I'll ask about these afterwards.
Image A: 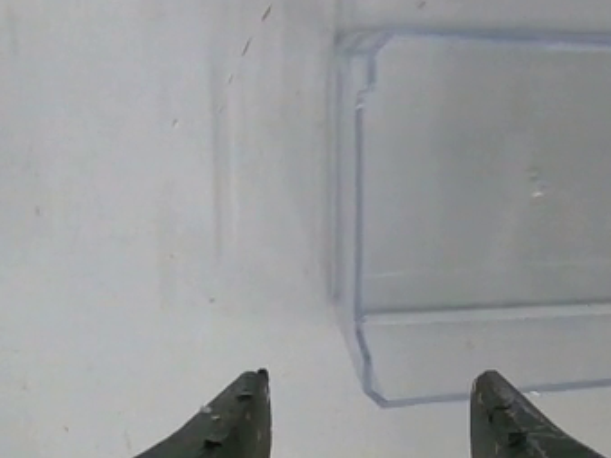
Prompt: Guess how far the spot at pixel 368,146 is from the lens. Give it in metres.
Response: 0.248

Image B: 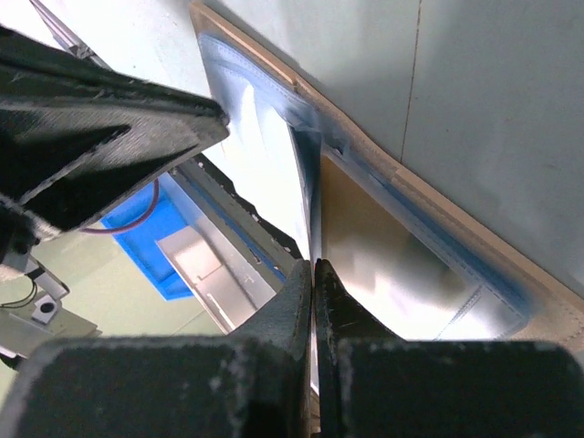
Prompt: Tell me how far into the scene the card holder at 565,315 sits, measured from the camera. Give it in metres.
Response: 0.082

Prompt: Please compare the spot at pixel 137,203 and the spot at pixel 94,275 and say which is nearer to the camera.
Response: spot at pixel 137,203

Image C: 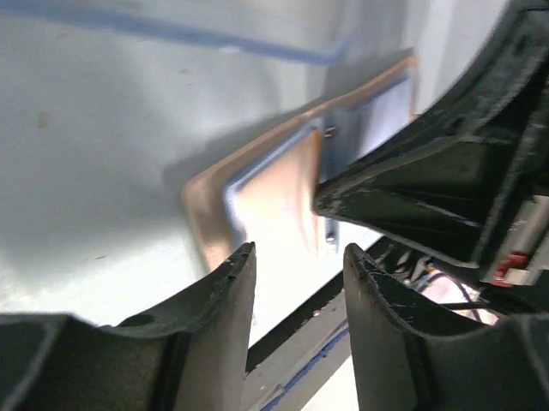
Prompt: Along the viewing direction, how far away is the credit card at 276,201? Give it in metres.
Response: 0.174

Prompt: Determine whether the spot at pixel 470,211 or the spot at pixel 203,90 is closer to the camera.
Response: spot at pixel 203,90

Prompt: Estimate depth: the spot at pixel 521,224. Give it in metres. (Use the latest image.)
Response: 0.126

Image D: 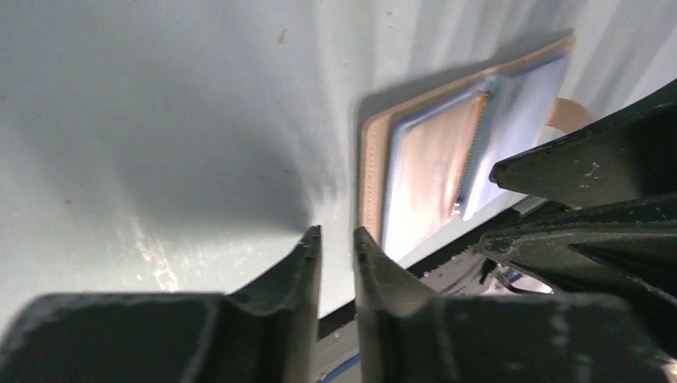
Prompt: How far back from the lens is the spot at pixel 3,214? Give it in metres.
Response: 0.080

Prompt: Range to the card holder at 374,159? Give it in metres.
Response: 0.144

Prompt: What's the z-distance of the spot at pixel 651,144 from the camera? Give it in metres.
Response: 0.146

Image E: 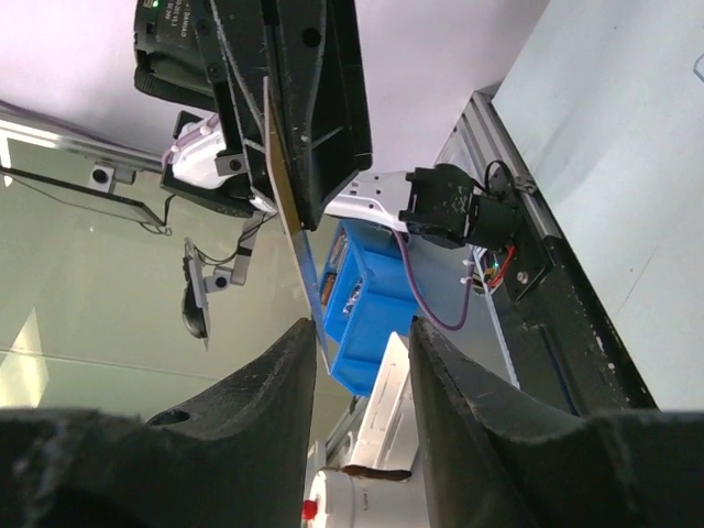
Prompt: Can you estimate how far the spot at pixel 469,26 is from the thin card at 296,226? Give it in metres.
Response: 0.676

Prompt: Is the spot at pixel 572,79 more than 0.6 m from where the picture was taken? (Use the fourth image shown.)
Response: no

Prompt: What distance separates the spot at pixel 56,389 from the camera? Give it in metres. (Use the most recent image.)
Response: 1.692

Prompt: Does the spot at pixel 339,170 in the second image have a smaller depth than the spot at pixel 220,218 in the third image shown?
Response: yes

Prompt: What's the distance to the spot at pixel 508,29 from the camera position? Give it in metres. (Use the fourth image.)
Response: 0.159

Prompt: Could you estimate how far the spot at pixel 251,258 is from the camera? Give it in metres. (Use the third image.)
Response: 0.145

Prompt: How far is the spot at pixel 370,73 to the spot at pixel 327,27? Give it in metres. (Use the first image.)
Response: 0.019

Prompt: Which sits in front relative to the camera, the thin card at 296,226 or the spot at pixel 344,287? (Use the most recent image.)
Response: thin card at 296,226

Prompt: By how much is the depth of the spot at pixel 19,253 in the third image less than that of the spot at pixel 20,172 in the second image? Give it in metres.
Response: 0.050

